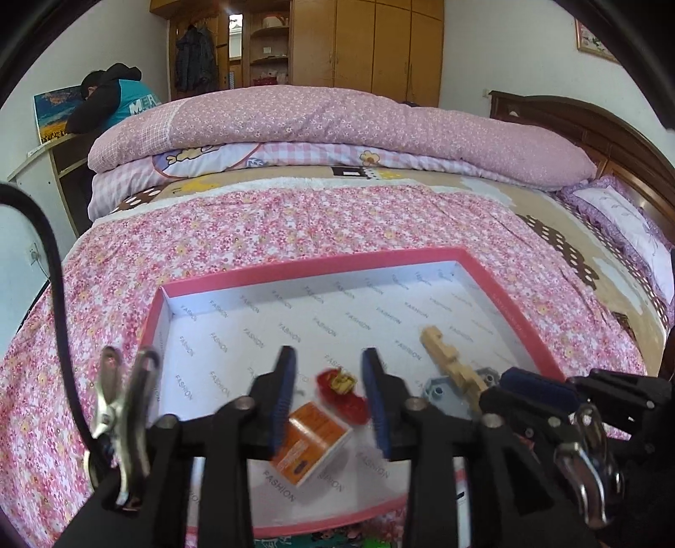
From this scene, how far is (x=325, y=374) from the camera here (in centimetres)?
15.4

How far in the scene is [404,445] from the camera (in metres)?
0.064

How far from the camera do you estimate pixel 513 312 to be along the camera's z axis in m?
0.177

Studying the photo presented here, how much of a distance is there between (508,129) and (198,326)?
1.135 meters

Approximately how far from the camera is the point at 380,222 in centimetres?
34.0

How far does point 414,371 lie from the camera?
0.167 meters

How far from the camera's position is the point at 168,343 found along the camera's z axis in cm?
17.0

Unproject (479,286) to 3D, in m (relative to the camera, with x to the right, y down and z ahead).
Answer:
(0.143, -0.002, 0.213)

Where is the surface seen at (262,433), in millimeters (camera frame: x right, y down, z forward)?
(-20, 44, 68)

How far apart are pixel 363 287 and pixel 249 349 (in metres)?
0.111

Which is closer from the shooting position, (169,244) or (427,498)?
(427,498)

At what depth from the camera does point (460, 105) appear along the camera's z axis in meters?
1.814

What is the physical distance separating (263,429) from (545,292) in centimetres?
33.8

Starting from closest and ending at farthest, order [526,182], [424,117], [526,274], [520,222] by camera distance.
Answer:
[526,274], [520,222], [424,117], [526,182]

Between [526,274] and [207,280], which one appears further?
[526,274]

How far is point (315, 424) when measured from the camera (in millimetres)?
101

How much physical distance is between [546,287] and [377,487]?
312mm

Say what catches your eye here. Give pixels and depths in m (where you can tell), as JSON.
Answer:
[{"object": "grey plate", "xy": [447, 394], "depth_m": 0.146}, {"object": "wooden headboard", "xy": [612, 139]}, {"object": "orange-and-white carton", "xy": [310, 443], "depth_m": 0.095}, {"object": "wooden notched block", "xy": [449, 358], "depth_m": 0.159}, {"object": "pink-rimmed shallow box", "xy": [312, 267], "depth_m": 0.211}, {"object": "red toy", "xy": [344, 392], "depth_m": 0.141}]
